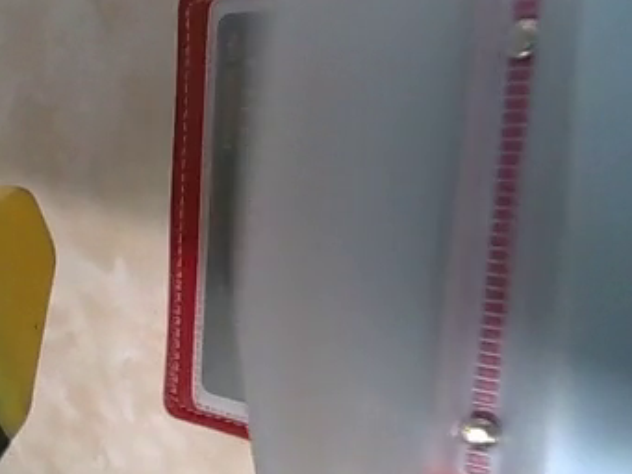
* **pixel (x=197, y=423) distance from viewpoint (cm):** 18.5
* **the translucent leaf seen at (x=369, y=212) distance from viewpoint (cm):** 14.2
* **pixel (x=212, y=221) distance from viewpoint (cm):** 17.7
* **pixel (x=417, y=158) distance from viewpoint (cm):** 14.2
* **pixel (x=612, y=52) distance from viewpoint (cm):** 12.6
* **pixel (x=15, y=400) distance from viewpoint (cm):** 10.3
